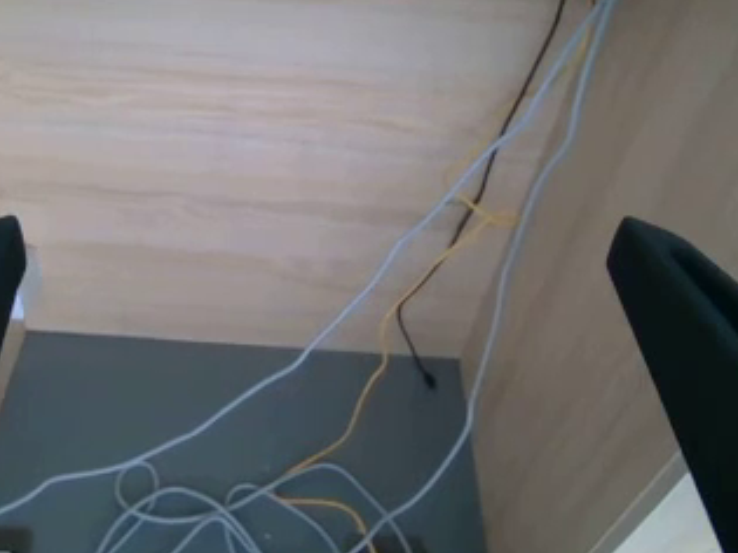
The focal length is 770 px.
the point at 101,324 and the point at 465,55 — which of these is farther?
the point at 101,324

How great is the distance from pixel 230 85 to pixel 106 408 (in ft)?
1.887

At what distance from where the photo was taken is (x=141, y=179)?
1098 mm

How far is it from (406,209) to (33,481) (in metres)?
0.686

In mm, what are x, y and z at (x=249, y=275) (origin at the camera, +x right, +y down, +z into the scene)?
(-190, 2, 1249)

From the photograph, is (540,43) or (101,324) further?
(101,324)

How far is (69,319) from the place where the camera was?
1.305 metres

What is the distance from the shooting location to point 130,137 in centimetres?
104.4

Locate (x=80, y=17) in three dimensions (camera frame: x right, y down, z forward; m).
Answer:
(-0.341, -0.305, 0.914)

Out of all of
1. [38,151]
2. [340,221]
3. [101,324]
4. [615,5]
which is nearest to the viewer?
[615,5]

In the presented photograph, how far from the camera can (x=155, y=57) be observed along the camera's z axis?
0.958 metres

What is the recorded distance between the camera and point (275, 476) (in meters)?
1.223

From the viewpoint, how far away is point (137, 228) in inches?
45.79

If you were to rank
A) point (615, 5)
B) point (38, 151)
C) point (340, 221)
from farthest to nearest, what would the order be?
point (340, 221) > point (38, 151) > point (615, 5)

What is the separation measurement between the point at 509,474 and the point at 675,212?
500 mm

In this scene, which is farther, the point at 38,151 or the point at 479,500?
the point at 479,500

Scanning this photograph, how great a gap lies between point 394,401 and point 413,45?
60.4 centimetres

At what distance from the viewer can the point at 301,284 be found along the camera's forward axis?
4.158 ft

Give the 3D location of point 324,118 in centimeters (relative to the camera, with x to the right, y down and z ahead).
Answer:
(-6.0, -20.2, 104.1)

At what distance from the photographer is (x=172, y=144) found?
1.055m

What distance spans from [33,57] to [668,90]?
0.715 metres

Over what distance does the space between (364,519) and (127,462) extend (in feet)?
1.212

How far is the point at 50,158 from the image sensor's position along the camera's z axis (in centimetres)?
106.0
